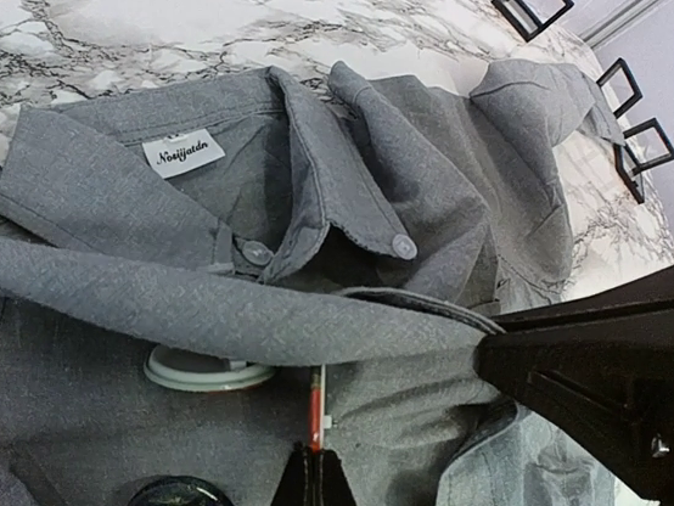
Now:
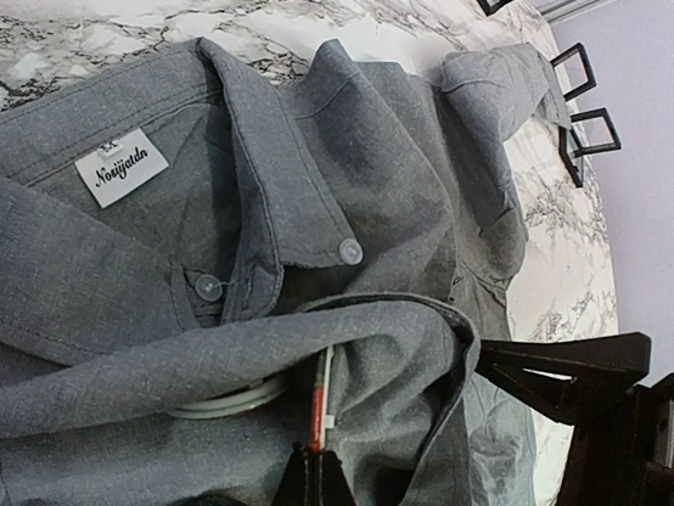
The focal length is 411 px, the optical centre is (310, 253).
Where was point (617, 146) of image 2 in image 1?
[673, 156]
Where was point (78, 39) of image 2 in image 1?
[148, 60]
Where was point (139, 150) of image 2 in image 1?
[201, 142]
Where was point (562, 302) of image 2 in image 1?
hidden
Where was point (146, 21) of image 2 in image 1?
[207, 47]
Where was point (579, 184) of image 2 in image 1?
[641, 200]
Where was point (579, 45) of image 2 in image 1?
[621, 60]
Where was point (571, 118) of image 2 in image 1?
[623, 134]
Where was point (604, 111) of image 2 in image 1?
[654, 121]
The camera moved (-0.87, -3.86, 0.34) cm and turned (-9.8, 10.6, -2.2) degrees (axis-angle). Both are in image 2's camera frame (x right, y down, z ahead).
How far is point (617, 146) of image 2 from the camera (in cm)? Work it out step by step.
Same point in image 1: (673, 156)
Lens distortion: too large to triangulate
Depth ≈ 45.6 cm
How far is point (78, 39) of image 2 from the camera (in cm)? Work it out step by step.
Same point in image 1: (148, 60)
Lens distortion: too large to triangulate
Depth ≈ 14.7 cm
